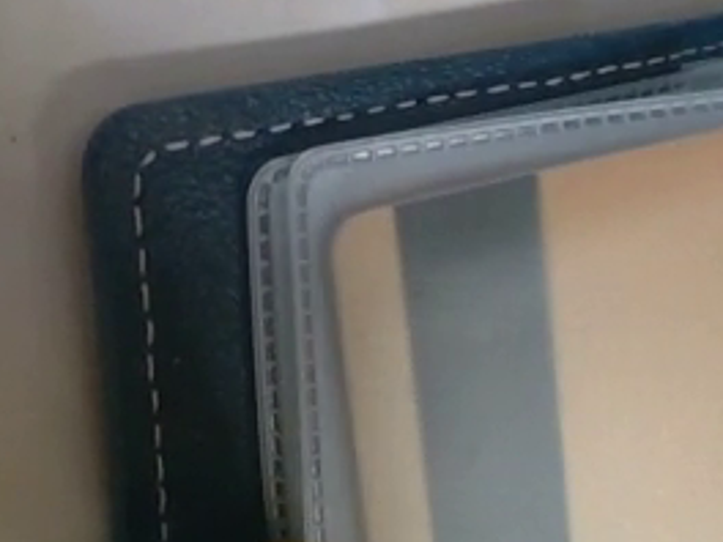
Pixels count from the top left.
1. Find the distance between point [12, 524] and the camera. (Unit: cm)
8 cm
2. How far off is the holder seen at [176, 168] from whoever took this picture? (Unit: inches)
3 in
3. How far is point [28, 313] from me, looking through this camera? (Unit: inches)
3 in
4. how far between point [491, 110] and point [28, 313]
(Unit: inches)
2 in
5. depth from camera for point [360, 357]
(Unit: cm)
9 cm
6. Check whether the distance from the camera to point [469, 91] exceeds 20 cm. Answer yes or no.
no
